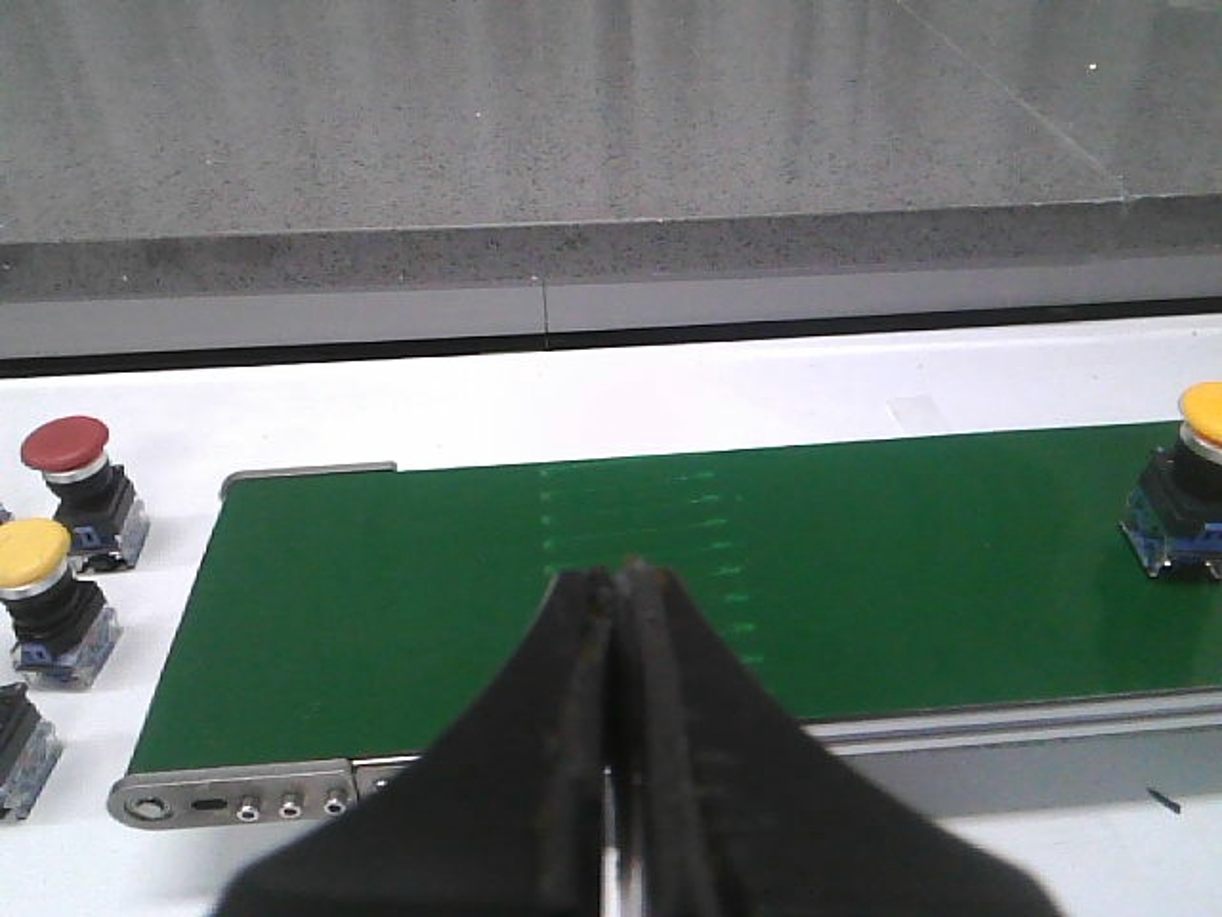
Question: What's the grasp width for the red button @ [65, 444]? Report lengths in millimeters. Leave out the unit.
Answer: 36

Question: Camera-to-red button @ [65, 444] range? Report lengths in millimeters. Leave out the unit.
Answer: 445

